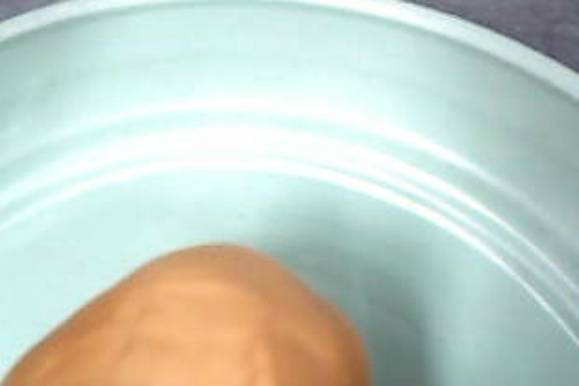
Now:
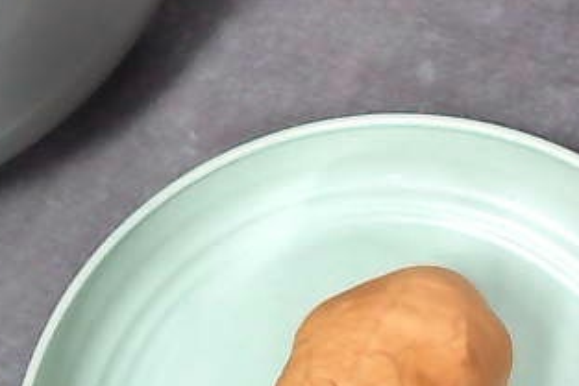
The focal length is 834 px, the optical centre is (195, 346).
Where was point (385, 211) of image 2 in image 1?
[147, 156]
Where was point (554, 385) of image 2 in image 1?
out of view
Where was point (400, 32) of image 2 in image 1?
out of view
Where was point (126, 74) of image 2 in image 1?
out of view
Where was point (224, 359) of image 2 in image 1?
out of view
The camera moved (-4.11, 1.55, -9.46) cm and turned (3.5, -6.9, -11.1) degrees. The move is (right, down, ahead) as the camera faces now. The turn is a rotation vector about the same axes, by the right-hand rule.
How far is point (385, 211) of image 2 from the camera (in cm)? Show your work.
Match in image 1: (147, 156)
Lens distortion: small
With the camera's turn undone = (147, 156) rotated by (-3.5, 6.9, 11.1) degrees = (279, 212)
Disparity in x = 279 - 385 = -106 px
Pixels from centre = 279 - 195 = 84 px
Depth = (focal length * move right - pixels from centre * move ahead) / disparity = (834 * (-4.11) - 84 * (-9.46)) / (-106) = (-3427.74 - (-794.64)) / (-106) = -2633.1 / (-106) = 24.8 cm
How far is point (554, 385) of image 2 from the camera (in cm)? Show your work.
Match in image 1: out of view, so can't triangulate
Estimated depth ~ 22.8 cm
